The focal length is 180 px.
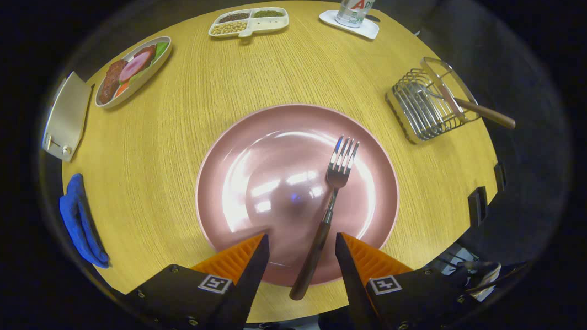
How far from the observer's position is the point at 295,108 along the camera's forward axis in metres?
0.189

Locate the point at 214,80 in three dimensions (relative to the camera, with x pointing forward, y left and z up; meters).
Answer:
(0.220, 0.117, 0.142)

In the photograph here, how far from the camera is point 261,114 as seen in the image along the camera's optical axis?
18.4 centimetres

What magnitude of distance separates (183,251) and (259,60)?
320 millimetres

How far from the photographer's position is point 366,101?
0.230m

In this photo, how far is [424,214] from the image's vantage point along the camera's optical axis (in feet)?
0.634

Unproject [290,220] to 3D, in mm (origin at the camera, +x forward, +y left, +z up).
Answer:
(179, 4, -66)

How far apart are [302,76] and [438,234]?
0.338 meters

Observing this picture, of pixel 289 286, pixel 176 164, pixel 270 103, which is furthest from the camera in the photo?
pixel 270 103

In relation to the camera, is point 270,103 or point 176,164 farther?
point 270,103

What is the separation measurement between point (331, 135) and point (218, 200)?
14.8 cm

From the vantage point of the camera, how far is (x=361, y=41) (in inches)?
10.86

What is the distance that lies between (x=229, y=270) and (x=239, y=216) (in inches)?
3.55

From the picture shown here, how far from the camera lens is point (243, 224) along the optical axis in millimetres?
172

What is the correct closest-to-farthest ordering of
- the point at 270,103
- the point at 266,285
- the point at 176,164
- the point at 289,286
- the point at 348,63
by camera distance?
the point at 289,286 < the point at 266,285 < the point at 176,164 < the point at 270,103 < the point at 348,63

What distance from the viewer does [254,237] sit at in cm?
14.0

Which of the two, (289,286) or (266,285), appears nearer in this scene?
(289,286)

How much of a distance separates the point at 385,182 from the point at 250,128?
0.543 ft

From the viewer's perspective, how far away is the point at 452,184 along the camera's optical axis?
209 mm

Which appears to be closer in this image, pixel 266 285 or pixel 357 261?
pixel 357 261

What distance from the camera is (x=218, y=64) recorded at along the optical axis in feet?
0.749

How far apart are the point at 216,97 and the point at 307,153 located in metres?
0.150

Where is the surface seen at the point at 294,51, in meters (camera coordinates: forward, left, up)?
(0.246, 0.003, 0.218)
